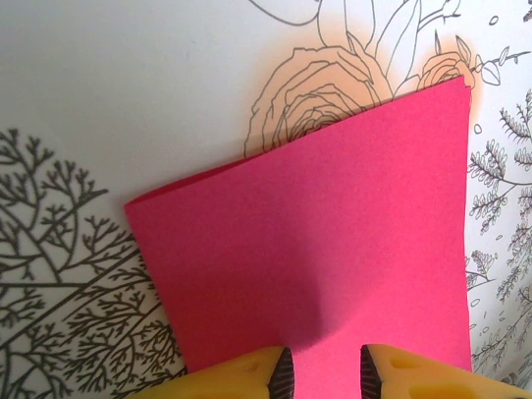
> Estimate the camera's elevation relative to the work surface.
6.5 centimeters.
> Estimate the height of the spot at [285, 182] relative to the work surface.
0.0 centimeters.
